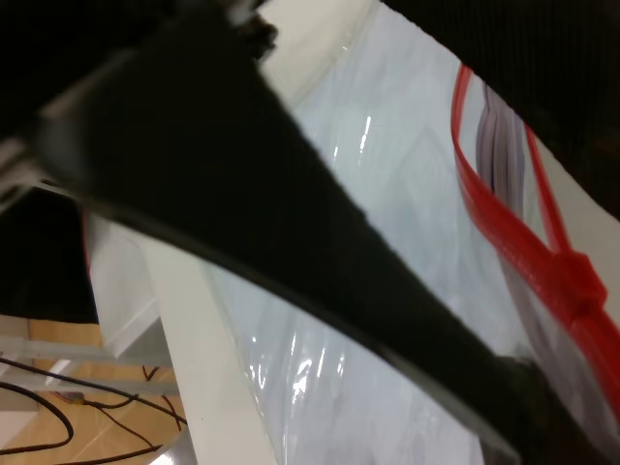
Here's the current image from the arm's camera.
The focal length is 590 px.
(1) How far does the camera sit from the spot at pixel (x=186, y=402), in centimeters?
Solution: ~38.6 centimeters.
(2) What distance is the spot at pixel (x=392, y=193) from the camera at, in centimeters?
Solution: ~30.8 centimeters.
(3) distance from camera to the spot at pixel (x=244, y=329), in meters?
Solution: ~0.363 meters.
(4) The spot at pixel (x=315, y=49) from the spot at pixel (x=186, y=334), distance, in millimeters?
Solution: ~206 millimeters.
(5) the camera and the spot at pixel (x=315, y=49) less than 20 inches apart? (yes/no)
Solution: Yes.
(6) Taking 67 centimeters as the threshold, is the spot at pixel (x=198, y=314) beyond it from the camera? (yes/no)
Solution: No.
